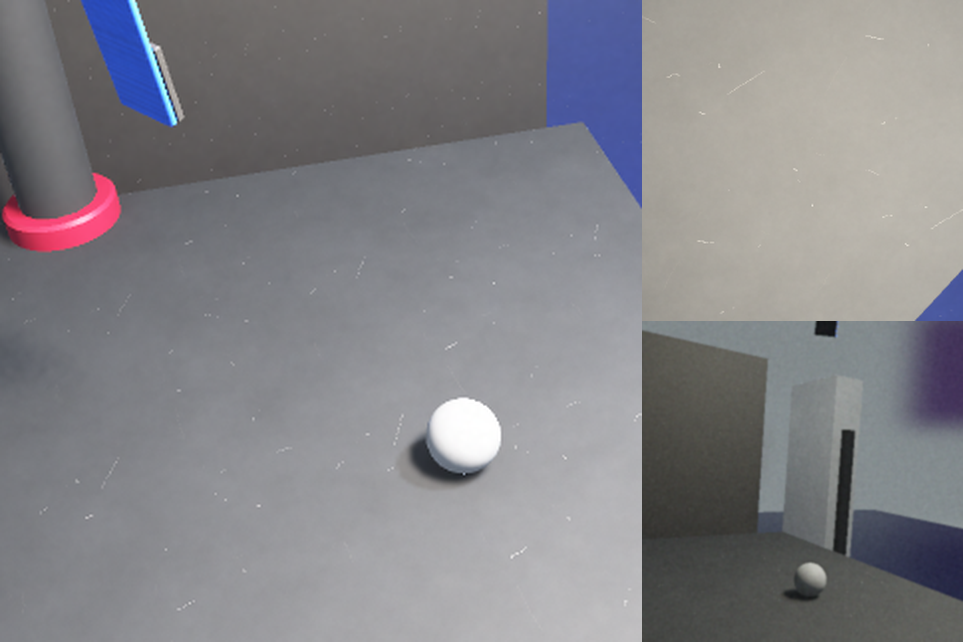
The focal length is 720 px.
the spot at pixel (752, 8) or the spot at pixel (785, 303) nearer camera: the spot at pixel (752, 8)
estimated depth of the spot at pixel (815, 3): 406 mm
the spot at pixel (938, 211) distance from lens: 482 mm
